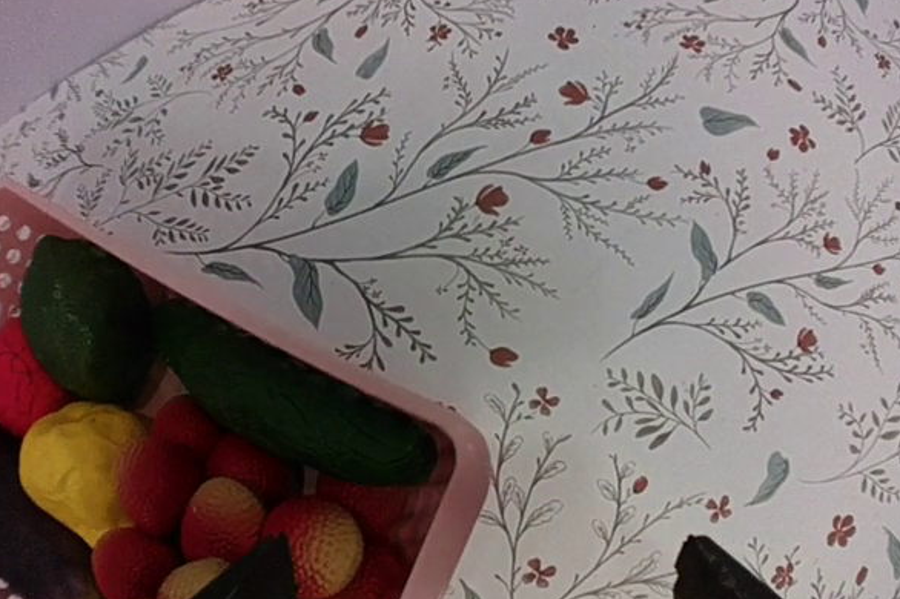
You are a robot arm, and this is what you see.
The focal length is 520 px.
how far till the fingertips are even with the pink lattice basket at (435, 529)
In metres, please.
0.033 metres.
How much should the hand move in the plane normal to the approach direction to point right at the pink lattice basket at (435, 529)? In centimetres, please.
1.4 centimetres left, 2.7 centimetres down.
